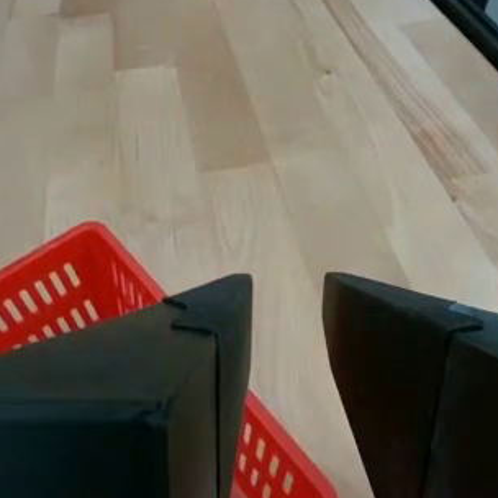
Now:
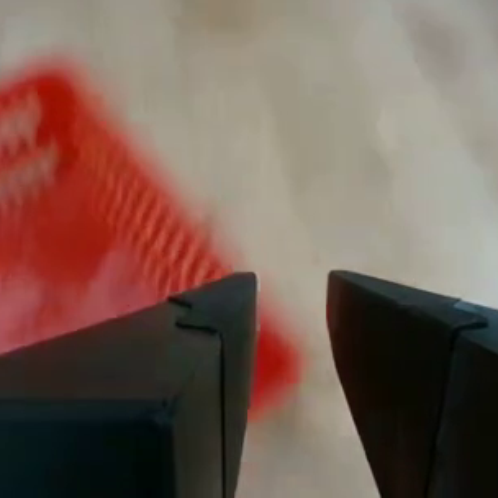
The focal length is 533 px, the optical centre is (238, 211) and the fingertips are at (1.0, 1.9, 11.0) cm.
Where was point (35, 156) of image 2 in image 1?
[80, 304]
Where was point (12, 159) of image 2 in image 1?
[62, 308]
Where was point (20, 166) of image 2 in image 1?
[68, 314]
